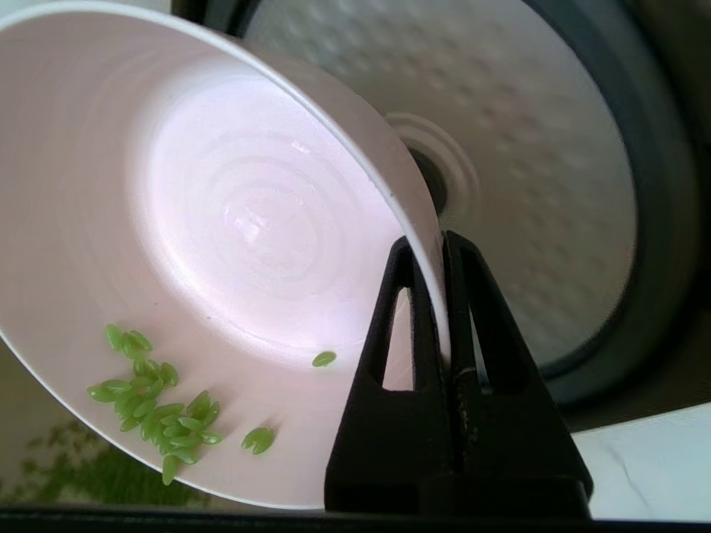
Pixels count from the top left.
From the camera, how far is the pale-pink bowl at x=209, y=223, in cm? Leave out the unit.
16.0

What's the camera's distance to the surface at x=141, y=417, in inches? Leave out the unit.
5.7

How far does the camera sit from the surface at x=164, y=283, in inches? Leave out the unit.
6.6

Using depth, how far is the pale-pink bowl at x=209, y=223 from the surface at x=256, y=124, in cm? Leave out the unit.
4.0

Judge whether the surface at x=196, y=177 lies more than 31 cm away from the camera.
No

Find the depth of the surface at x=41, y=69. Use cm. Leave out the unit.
11.3

